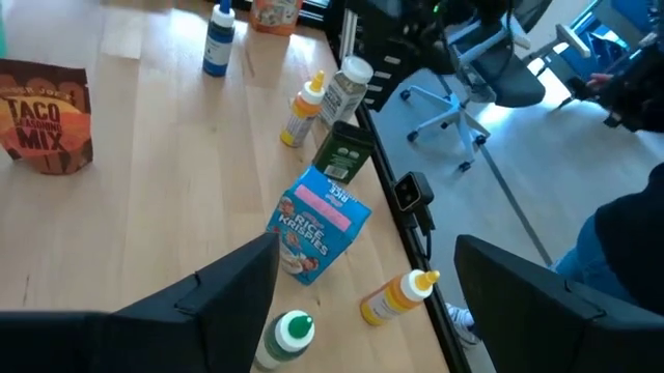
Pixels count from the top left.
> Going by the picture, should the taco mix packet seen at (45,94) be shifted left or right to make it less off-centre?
Right.
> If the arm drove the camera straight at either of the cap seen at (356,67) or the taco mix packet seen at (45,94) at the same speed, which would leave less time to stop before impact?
The taco mix packet.
